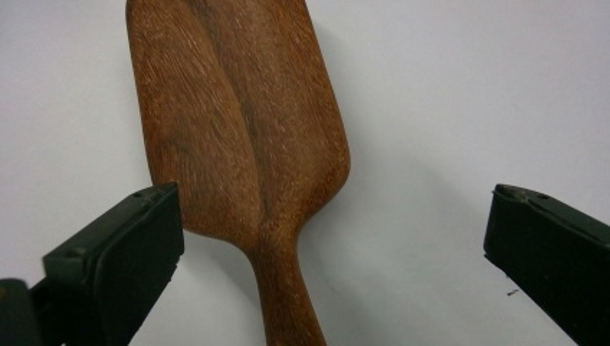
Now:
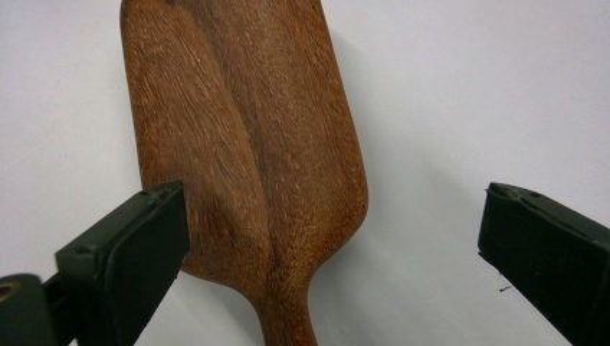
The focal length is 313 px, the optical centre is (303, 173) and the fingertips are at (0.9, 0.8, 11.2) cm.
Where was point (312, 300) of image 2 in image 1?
[302, 252]
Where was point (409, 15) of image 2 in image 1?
[387, 7]
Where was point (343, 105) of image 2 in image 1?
[324, 79]
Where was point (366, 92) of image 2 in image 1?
[349, 76]
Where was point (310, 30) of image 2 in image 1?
[292, 15]
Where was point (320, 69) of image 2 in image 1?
[302, 48]
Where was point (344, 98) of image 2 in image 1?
[325, 73]
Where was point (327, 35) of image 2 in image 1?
[308, 19]
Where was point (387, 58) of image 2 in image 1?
[368, 45]
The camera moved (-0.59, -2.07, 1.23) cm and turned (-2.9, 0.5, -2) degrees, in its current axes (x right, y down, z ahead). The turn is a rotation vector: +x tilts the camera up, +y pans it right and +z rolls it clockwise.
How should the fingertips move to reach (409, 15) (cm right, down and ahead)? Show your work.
In image 1: (387, 7)
Lens distortion: small
Without the rotation = (387, 7) rotated by (2.9, -0.5, 2) degrees = (393, -10)
Parallax in y = -10 - 15 = -25 px
Pixels from centre = -10 - 173 = -183 px
Depth = (focal length * move down - pixels from centre * move ahead) / parallax = (313 * (-2.07) - (-183) * 1.23) / (-25) = (-647.91 - (-225.09)) / (-25) = -422.82 / (-25) = 16.9 cm
Right of the camera = (x - centre x) * depth / focal length = (409 - 303) * 16.9 / 313 = 5.7 cm
Down from the camera = (y - centre y) * depth / focal length = (15 - 173) * 16.9 / 313 = -8.5 cm
From the fingertips = (right, down, depth) - fingertips = (5.7, -8.5, 16.9) - (0.9, 0.8, 11.2) = (4.8, -9.3, 5.7) cm
Between the fingers? no
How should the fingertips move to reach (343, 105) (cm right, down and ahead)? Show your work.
In image 1: (324, 79)
Lens distortion: small
Without the rotation = (324, 79) rotated by (2.9, -0.5, 2) degrees = (325, 62)
Parallax in y = 62 - 105 = -43 px
Pixels from centre = 62 - 173 = -111 px
Depth = (focal length * move down - pixels from centre * move ahead) / parallax = (313 * (-2.07) - (-111) * 1.23) / (-43) = (-647.91 - (-136.53)) / (-43) = -511.38 / (-43) = 11.9 cm
Right of the camera = (x - centre x) * depth / focal length = (343 - 303) * 11.9 / 313 = 1.5 cm
Down from the camera = (y - centre y) * depth / focal length = (105 - 173) * 11.9 / 313 = -2.6 cm
From the fingertips = (right, down, depth) - fingertips = (1.5, -2.6, 11.9) - (0.9, 0.8, 11.2) = (0.6, -3.4, 0.7) cm
Between the fingers? no
